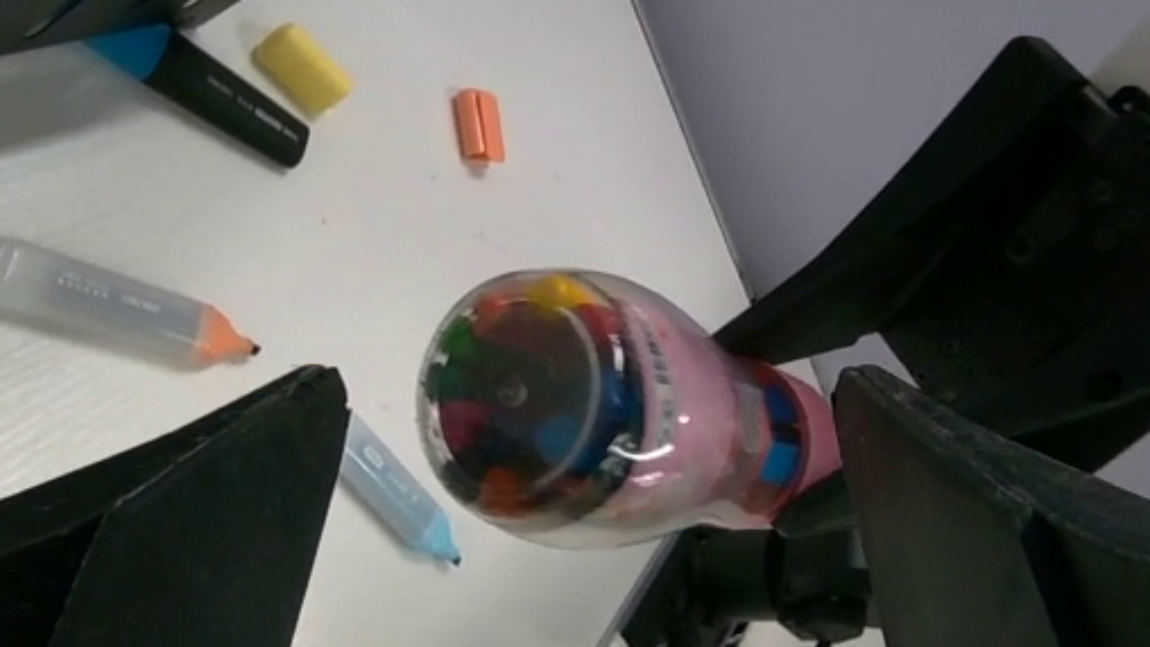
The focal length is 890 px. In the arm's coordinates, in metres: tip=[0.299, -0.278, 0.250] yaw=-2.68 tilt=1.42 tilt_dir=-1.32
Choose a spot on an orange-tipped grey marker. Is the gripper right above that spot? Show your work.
Orange-tipped grey marker: at (44, 288)
Spot straight below the gripper: (587, 380)
Gap right in the image ≈ -0.006 m
Gap up in the image ≈ 0.077 m
Image right, in the arm's axes = (cos(yaw), sin(yaw)) = (cos(-2.68), sin(-2.68)) = (-0.895, -0.445)
Image up, in the arm's axes = (-sin(yaw), cos(yaw)) = (0.445, -0.895)
Move = gap right * image right + gap up * image up = -0.006 * (-0.895, -0.445) + 0.077 * (0.445, -0.895) = (0.040, -0.066) m
Goal = tip + move = (0.299, -0.278) + (0.040, -0.066) = (0.339, -0.344) m
Distance to move = sqrt(0.040^2 + (-0.066)^2) = 0.077 m
Lined up (within 0.02 m)? 0.077 >= 0.02, so no
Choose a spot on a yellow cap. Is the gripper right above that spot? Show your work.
Yellow cap: at (290, 57)
Spot straight below the gripper: (587, 380)
Gap right in the image ≈ 0.060 m, after correcting for the viewing angle (in raw pixels, the point is left of the landing spot)
Gap up in the image ≈ 0.211 m
Image right, in the arm's axes = (cos(yaw), sin(yaw)) = (cos(-2.68), sin(-2.68)) = (-0.895, -0.445)
Image up, in the arm's axes = (-sin(yaw), cos(yaw)) = (0.445, -0.895)
Move = gap right * image right + gap up * image up = 0.060 * (-0.895, -0.445) + 0.211 * (0.445, -0.895) = (0.040, -0.216) m
Goal = tip + move = (0.299, -0.278) + (0.040, -0.216) = (0.339, -0.494) m
Distance to move = sqrt(0.040^2 + (-0.216)^2) = 0.220 m
Lined up (within 0.02 m)? 0.220 >= 0.02, so no
